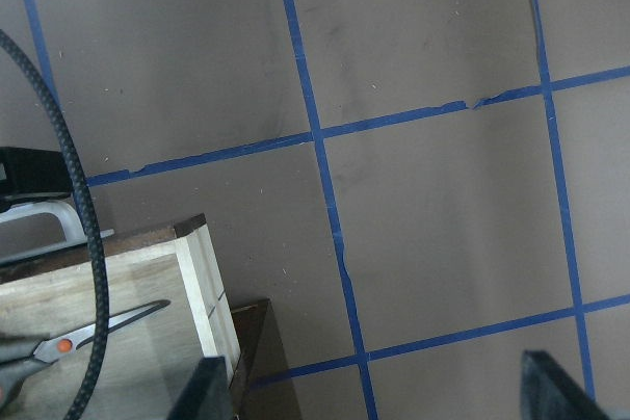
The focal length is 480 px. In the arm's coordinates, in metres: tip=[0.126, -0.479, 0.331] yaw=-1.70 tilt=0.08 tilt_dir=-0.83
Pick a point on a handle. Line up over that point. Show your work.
Handle: pixel (15, 371)
Going straight down, the gripper lands at: (332, 231)
Offset right in the picture ≈ -0.236 m
Offset up in the picture ≈ -0.077 m
Picture right, in the arm's axes = (cos(yaw), sin(yaw)) = (cos(-1.70), sin(-1.70)) = (-0.129, -0.992)
Picture up, in the arm's axes = (-sin(yaw), cos(yaw)) = (0.992, -0.129)
Move = offset right × picture right + offset up × picture up = -0.236 × (-0.129, -0.992) + (-0.077) × (0.992, -0.129) = (-0.046, 0.244) m
Target = tip + move = (0.126, -0.479) + (-0.046, 0.244) = (0.080, -0.235) m
Length of the move = √((-0.046)² + 0.244²) = 0.248 m
Lined up already (within 0.02 m)? 0.248 ≥ 0.02, so no
